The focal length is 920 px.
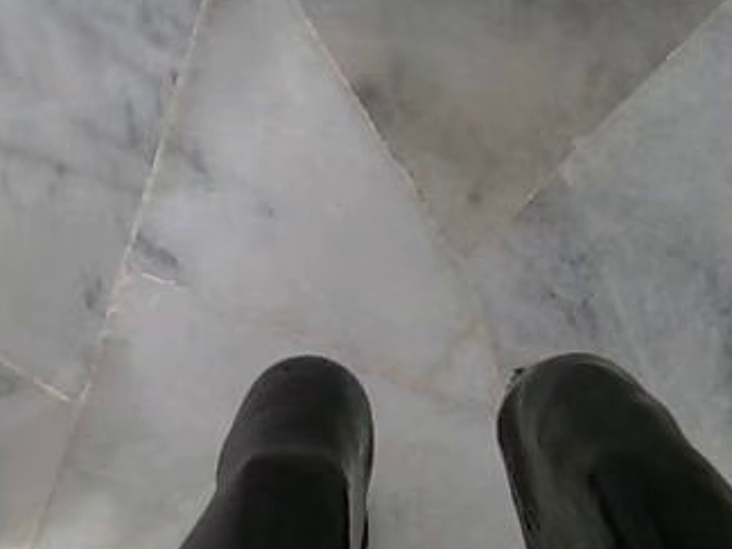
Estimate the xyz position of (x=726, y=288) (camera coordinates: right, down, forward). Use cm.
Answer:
(24.8, 1.0, 65.3)

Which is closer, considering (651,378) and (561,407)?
(561,407)

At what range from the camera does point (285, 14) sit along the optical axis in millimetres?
661

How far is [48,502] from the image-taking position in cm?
61.9

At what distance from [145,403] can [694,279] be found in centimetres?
39.3

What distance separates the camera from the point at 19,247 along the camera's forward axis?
0.64 metres

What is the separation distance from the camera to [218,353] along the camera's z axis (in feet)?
2.08

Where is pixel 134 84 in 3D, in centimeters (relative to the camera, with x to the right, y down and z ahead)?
(-16.9, -13.8, 65.4)

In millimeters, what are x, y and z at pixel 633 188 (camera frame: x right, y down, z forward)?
(185, -59, 656)

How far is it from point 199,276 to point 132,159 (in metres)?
0.10

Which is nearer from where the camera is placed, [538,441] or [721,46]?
[538,441]

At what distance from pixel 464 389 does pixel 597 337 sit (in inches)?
3.89

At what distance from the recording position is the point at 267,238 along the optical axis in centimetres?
64.3

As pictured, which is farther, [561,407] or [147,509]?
[147,509]

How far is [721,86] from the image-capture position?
26.18 inches

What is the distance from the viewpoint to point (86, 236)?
0.64m

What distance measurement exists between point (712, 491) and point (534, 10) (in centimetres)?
63.2

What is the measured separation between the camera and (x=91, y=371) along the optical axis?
2.068 ft

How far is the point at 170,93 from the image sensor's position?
654 millimetres

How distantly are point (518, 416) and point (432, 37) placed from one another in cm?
59.4

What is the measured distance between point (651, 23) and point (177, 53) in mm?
337
